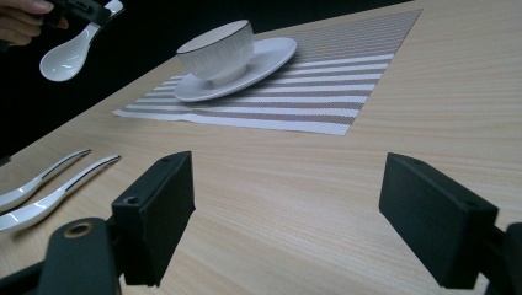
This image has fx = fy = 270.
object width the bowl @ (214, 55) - 10.0 cm
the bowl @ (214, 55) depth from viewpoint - 34.4 cm
